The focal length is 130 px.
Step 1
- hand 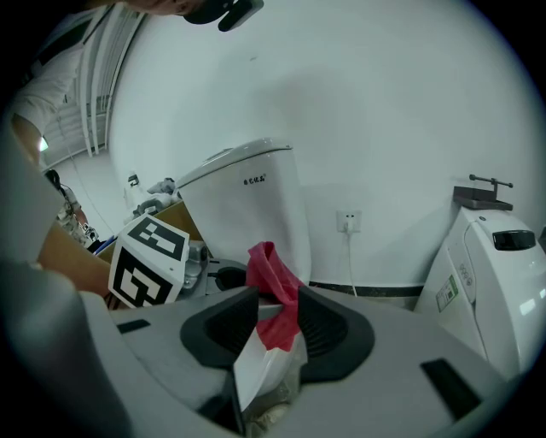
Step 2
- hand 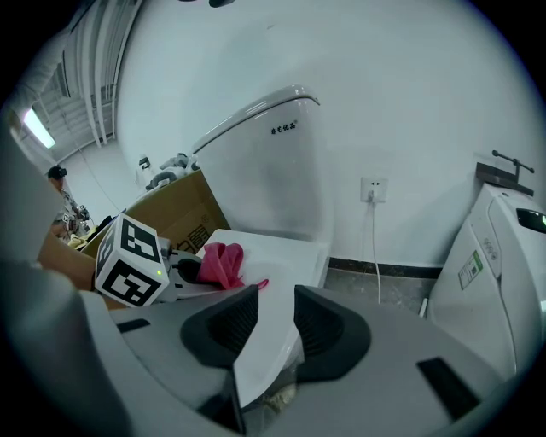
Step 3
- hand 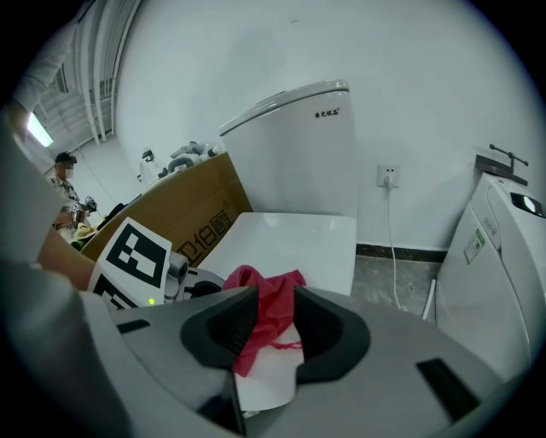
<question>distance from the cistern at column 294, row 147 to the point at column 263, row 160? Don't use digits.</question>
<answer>ten centimetres</answer>
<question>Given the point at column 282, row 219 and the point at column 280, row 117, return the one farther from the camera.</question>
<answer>the point at column 282, row 219</answer>
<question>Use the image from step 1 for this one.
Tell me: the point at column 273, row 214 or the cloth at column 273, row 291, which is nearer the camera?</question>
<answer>the cloth at column 273, row 291</answer>
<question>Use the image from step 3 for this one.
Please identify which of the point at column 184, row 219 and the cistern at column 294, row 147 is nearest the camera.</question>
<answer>the cistern at column 294, row 147</answer>
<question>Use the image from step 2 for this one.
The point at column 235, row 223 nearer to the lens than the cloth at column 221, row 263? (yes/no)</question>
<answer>no</answer>
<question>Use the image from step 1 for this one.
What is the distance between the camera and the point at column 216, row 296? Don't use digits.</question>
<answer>seven centimetres</answer>
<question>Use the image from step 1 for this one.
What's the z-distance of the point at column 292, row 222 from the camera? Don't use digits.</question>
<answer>twenty-six centimetres</answer>
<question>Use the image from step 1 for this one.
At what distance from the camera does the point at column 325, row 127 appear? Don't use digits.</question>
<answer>thirty-one centimetres</answer>
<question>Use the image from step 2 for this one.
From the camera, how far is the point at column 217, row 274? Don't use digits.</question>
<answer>nineteen centimetres</answer>
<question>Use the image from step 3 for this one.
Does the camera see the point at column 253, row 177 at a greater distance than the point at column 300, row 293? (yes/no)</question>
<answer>yes</answer>
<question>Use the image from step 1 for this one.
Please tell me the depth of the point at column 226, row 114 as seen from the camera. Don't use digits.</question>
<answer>thirty-eight centimetres</answer>
